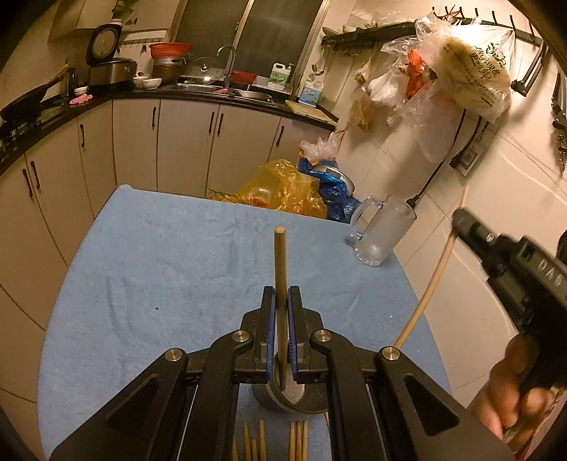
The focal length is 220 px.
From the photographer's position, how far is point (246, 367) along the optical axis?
0.214 feet

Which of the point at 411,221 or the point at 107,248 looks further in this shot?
the point at 411,221

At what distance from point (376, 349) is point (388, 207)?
10.53 inches

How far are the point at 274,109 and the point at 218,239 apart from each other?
1.028m

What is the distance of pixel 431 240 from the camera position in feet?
1.780

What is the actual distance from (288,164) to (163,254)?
480 mm

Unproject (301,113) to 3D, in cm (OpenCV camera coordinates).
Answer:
(11.4, -71.7, 112.9)

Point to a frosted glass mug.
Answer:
[381, 232]

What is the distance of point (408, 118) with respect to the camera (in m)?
0.486

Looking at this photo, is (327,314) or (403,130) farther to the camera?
(403,130)

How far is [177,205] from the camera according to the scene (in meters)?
0.406

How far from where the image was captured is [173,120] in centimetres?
103.4

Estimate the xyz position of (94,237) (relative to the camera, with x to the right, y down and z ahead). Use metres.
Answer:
(-0.332, 0.001, 0.279)

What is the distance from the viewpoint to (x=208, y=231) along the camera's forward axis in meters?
0.387

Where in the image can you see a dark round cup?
(284, 399)

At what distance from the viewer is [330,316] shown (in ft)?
1.106

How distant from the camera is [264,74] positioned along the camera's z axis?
4.596ft

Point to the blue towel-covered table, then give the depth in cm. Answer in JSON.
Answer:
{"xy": [159, 269], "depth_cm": 29.7}

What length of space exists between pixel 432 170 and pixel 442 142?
0.365 feet

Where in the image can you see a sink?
(201,88)

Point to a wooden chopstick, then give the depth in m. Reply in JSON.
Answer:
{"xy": [280, 269], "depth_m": 0.114}

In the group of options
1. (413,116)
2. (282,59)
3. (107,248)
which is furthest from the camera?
(282,59)
